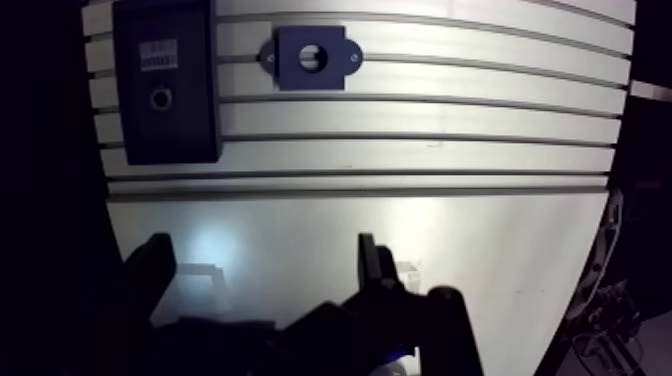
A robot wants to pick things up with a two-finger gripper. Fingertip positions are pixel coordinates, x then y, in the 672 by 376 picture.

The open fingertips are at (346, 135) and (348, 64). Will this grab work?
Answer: No

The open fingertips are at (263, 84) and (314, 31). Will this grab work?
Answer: No

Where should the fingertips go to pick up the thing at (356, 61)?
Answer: [[316, 19], [316, 94]]

